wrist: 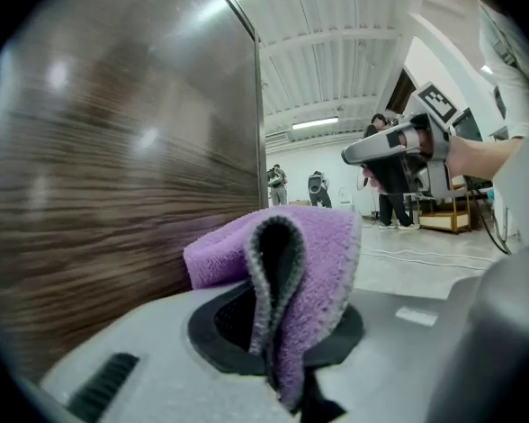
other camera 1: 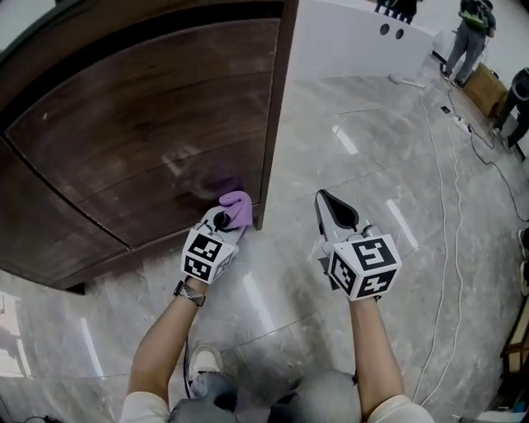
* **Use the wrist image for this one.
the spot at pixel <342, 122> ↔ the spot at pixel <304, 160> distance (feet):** 6
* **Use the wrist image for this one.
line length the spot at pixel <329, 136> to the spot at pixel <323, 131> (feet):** 1
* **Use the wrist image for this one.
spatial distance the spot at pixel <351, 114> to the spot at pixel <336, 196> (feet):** 8
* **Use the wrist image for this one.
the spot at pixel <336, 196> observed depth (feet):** 13
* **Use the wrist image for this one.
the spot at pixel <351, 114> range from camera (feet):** 9
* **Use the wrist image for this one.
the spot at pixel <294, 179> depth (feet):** 15
